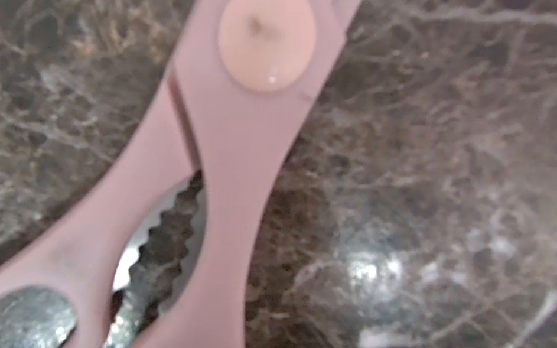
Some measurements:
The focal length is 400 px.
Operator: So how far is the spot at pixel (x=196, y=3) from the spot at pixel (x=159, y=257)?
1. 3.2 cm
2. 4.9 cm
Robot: 2
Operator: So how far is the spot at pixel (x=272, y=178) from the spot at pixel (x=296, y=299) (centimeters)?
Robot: 3.0 cm
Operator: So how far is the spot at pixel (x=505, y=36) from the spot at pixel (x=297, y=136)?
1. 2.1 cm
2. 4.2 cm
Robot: 2
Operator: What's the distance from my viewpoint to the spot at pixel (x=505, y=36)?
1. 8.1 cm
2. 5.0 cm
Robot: 1
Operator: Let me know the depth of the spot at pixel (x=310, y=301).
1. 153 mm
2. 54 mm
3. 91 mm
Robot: 3
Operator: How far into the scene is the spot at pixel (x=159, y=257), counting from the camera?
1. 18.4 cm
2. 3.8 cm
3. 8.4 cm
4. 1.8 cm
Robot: 3
